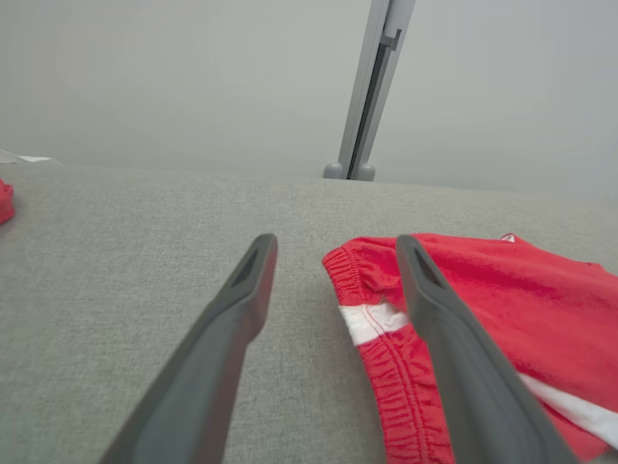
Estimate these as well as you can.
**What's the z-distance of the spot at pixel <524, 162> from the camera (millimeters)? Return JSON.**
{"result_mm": 699}

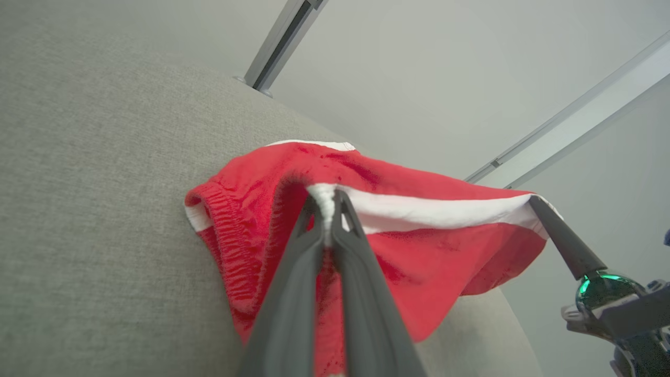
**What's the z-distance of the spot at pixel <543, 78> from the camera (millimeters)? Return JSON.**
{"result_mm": 846}

